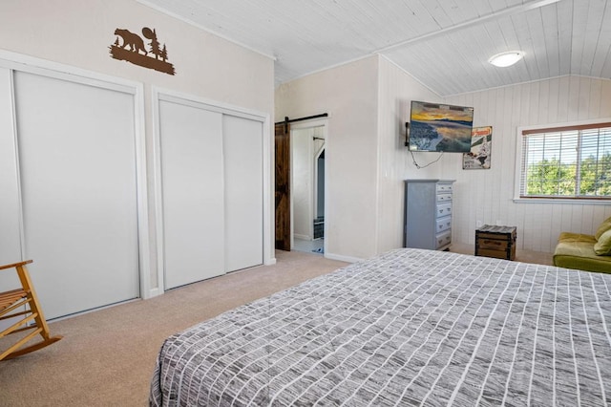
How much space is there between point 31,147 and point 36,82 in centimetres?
49

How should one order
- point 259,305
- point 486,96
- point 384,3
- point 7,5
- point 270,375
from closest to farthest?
point 270,375 → point 259,305 → point 7,5 → point 384,3 → point 486,96

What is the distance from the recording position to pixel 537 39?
11.1ft

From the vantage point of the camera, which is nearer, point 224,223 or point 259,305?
point 259,305

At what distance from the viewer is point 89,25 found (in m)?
2.40

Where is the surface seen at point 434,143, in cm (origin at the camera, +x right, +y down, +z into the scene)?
(185, -85, 425)

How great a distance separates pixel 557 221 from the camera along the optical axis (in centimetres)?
459

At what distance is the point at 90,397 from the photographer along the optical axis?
1.52m

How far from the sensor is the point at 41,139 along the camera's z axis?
228 centimetres

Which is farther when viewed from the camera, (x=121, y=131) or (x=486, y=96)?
(x=486, y=96)

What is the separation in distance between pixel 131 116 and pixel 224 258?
1789 millimetres

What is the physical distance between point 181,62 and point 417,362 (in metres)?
3.25

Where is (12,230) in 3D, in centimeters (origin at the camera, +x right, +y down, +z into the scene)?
(-211, 20, 214)

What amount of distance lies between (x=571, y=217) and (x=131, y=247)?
5.88 meters

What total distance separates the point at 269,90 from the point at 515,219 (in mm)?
4455

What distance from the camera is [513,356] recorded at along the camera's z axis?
859 millimetres

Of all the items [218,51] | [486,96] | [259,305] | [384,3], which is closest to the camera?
[259,305]

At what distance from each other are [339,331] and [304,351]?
6.6 inches

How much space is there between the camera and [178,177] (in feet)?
9.96

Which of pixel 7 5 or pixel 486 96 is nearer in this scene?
pixel 7 5

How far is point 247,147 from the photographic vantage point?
12.3 ft

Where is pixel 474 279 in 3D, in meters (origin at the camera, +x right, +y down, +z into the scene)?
(0.88, 0.40, 1.55)

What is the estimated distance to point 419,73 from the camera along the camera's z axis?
4473 mm
